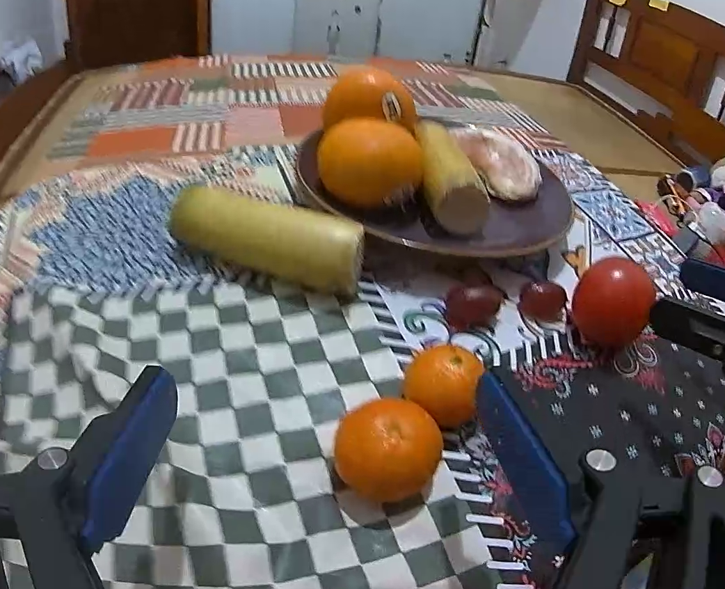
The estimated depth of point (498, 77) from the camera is 133.5 cm.
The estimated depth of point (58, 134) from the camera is 70.2 cm.
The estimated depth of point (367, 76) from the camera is 26.7 cm.
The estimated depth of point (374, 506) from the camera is 14.2 cm.
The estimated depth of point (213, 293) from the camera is 21.2 cm.
